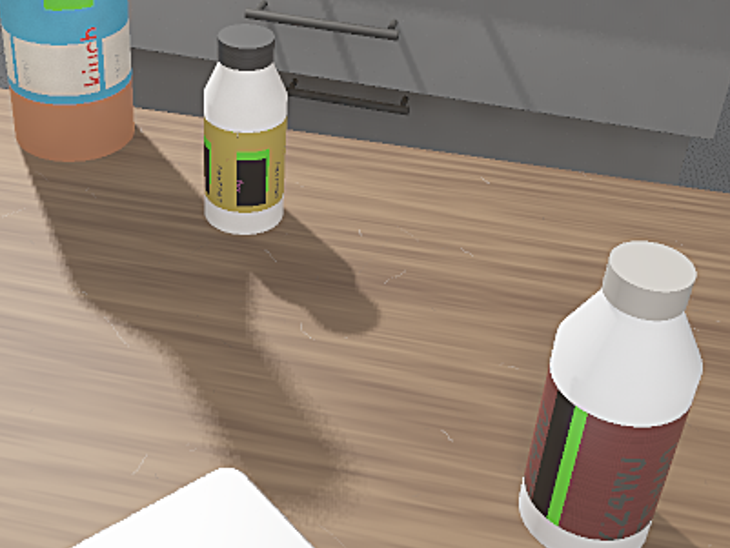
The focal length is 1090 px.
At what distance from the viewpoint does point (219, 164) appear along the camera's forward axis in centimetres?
59.2

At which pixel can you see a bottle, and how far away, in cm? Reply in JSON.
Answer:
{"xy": [244, 133], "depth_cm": 57.6}

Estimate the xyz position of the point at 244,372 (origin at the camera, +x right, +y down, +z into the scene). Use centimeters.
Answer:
(-5.8, 4.7, 52.5)

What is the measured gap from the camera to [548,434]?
43.2 cm

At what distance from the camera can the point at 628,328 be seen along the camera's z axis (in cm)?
39.5

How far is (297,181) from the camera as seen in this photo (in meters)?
0.665

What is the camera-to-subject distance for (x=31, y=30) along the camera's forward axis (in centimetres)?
61.2

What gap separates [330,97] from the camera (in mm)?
1323

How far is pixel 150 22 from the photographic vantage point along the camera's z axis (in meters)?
1.186

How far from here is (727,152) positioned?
213.3 cm
